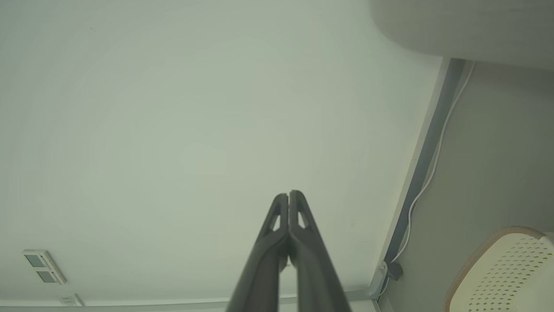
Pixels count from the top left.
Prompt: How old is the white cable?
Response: Can't tell from the photo.

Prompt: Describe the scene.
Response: A dark gripper points into a plain room with a large pale wall, seen at a tilted angle. A white cable runs along the edge of the wall on the right, near a pale perforated object with a tan rim, and a rounded pale shape fills the top right corner. A small white fixture with two grey panels is at the lower left.

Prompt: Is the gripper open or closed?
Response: Closed, with its fingertips together.

Prompt: How far away from the viewer does the spot at x=210, y=305 sit in millimetres? Roughly is fine. Tell me briefly.
Response: Looks like 932 millimeters.

